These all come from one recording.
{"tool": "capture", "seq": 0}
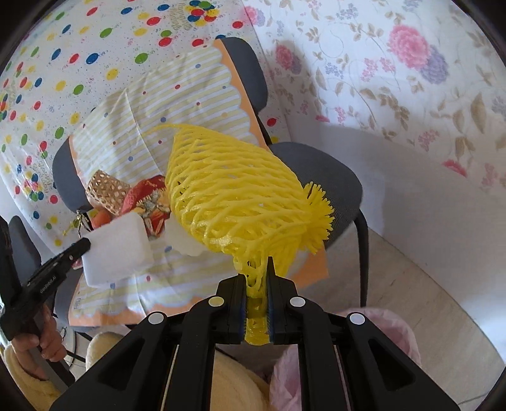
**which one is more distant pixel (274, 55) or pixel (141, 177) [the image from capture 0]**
Pixel (274, 55)

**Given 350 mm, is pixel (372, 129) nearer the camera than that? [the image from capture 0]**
No

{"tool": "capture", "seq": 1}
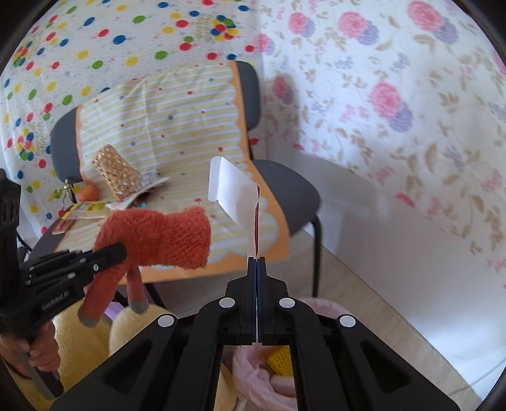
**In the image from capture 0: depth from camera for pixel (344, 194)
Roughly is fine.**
About 262 mm

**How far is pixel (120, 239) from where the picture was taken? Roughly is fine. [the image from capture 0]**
About 193 mm

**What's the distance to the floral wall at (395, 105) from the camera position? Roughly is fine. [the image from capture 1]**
About 363 mm

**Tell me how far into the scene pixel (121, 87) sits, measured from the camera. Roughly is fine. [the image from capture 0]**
About 468 mm

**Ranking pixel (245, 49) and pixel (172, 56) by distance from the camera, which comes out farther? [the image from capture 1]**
Pixel (245, 49)

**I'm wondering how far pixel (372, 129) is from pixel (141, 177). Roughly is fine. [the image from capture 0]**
About 682 mm

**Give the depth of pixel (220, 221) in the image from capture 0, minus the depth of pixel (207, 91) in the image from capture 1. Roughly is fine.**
-396 mm

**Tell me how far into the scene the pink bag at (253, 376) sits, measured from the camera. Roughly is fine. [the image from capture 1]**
About 275 mm

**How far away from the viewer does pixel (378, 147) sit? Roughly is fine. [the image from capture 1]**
About 476 mm

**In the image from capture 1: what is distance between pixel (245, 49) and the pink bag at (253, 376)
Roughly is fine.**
About 1142 mm

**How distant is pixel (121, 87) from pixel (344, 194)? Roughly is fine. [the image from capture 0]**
About 783 mm

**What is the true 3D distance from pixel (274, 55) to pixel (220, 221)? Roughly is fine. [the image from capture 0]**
About 826 mm

